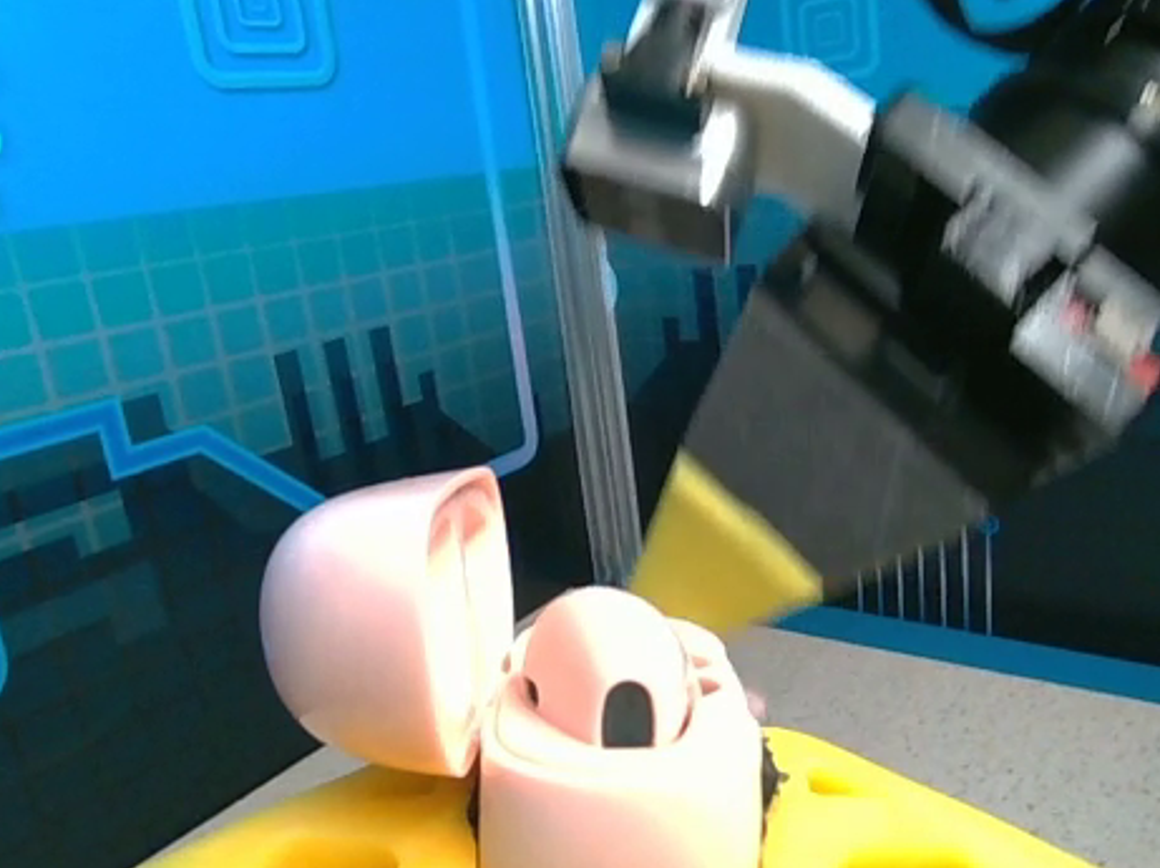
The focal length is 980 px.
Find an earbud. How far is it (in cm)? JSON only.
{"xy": [602, 667], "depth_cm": 6.7}
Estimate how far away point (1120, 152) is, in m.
0.18
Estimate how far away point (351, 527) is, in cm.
7.2
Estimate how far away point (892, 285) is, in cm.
18.4
